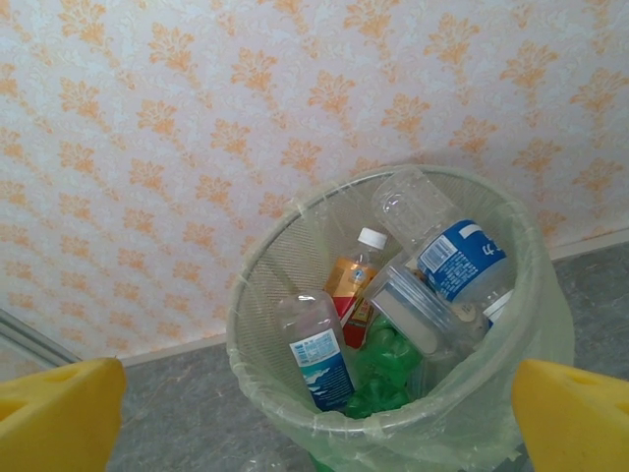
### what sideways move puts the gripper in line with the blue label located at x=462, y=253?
0.118m to the right

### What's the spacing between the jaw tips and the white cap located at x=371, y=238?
0.339m

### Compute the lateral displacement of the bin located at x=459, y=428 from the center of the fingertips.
0.078m to the right

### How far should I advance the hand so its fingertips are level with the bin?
0.074m

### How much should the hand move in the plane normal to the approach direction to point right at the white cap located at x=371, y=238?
0.059m to the right, 0.120m down

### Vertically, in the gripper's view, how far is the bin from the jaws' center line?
0.118m down

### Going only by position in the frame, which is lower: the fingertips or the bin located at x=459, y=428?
the bin located at x=459, y=428

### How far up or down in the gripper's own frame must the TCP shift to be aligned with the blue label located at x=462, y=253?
0.080m down

